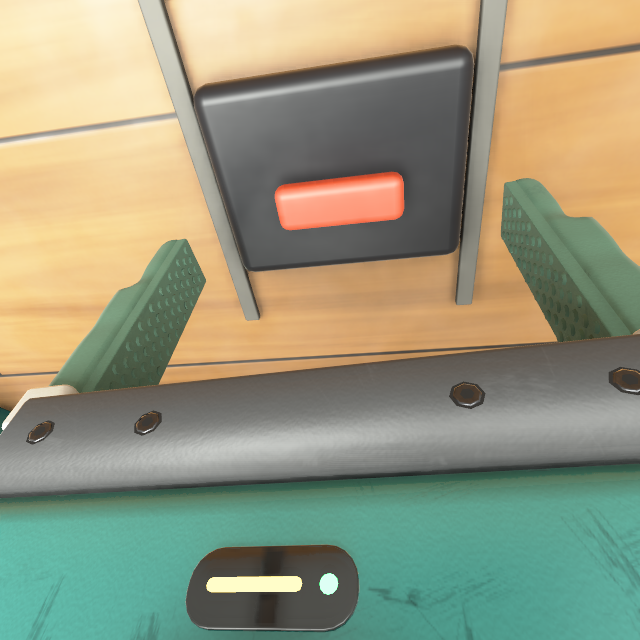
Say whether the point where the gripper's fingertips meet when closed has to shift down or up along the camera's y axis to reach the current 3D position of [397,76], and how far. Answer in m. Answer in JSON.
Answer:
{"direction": "up", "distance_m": 0.051}

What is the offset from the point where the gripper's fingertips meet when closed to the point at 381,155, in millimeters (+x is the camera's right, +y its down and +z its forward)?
(16, -32, 6)

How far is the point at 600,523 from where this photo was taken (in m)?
0.043

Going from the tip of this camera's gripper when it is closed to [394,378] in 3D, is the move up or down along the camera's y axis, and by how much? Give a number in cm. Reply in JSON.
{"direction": "down", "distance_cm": 3.9}

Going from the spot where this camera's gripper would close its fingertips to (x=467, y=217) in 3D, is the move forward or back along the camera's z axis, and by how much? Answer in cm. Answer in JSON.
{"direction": "forward", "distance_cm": 3.1}

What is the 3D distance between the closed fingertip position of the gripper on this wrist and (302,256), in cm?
4.0

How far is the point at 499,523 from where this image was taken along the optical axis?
45mm

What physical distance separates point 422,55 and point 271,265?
0.327ft

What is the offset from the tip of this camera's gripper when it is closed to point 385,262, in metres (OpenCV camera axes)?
(0.025, 0.002, 0.053)

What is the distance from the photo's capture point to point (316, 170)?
6.33 inches

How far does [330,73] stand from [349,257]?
72 millimetres

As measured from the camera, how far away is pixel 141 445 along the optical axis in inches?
2.55

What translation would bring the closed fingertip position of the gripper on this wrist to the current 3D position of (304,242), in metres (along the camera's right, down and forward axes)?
(-0.014, -0.004, 0.032)

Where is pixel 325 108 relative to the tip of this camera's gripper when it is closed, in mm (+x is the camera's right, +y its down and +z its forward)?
(-5, -45, -3)

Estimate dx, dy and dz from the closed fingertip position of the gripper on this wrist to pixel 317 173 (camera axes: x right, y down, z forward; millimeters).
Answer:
(-8, -27, 12)

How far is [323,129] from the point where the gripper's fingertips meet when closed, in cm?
4.0

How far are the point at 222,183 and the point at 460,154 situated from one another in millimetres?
93

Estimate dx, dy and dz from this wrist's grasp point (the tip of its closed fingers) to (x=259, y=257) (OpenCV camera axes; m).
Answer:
(-0.034, 0.002, 0.039)

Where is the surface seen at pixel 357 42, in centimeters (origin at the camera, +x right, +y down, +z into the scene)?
(1.3, -9.7, 14.5)

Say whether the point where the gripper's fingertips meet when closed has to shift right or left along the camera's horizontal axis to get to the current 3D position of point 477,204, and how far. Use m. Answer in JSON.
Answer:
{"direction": "right", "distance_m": 0.060}
